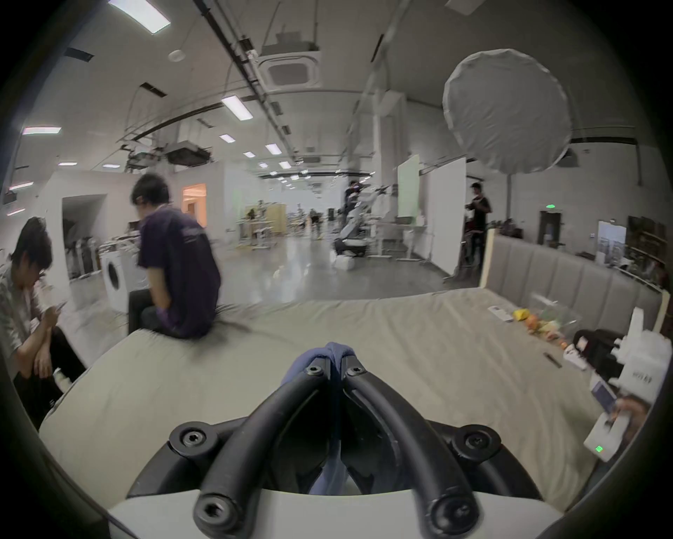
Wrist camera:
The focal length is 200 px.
The z-distance from the camera to point (x=215, y=135) is 5.06 metres.
The z-distance from the camera to point (x=351, y=220) is 3.99 metres.
The z-distance from the camera to point (x=280, y=152) is 6.42 metres.
